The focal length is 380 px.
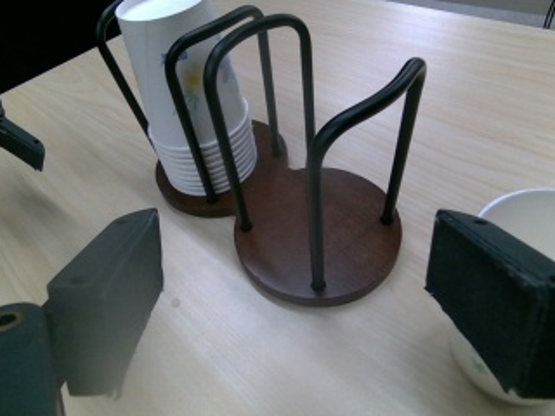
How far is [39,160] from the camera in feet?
0.880

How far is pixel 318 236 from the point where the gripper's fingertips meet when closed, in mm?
63

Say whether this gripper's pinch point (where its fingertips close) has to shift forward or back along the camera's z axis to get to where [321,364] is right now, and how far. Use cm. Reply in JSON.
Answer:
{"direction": "forward", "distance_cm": 8.5}

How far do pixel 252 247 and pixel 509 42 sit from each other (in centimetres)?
34.6

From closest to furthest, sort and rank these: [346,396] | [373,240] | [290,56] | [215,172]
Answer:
[346,396]
[373,240]
[215,172]
[290,56]

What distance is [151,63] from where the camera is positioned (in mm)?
206

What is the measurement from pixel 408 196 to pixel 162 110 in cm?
17.5

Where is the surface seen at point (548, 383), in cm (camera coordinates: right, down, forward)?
(4.9, 3.2, 7.0)

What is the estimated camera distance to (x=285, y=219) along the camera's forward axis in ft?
0.827

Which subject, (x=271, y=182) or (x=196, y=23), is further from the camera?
(x=271, y=182)

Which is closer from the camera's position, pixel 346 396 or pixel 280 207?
pixel 346 396

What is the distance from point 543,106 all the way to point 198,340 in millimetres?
322

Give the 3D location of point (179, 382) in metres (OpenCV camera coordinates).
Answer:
(-0.053, 0.093, 0.199)

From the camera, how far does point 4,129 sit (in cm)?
25.6

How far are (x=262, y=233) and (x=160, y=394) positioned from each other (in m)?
0.110

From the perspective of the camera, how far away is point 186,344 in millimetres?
213

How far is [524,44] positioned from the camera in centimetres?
38.0

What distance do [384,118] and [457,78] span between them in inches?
3.56

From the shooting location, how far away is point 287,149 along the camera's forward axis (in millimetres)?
301

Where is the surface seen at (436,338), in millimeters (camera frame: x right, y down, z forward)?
(83, 69, 200)

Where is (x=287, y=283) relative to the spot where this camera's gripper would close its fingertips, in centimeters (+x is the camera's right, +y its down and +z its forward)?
(0.1, 3.8, 10.8)

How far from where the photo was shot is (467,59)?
37.3 cm

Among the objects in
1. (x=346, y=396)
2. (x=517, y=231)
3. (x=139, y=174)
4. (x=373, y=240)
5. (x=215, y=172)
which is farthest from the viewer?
(x=139, y=174)

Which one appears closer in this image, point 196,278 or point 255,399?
point 255,399

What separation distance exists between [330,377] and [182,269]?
0.114 m

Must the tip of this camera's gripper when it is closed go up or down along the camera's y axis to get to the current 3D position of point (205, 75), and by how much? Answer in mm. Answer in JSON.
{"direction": "up", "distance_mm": 68}

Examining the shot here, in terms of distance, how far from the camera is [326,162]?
0.300 m
